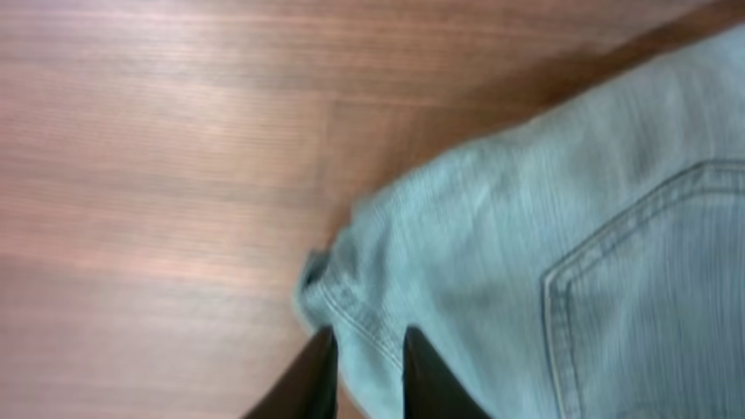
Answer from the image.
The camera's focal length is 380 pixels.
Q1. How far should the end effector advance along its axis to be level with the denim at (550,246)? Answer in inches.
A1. 2.9

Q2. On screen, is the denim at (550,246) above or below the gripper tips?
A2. above

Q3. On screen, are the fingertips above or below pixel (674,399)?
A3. above

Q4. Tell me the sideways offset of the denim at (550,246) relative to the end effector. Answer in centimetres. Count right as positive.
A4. +8.0

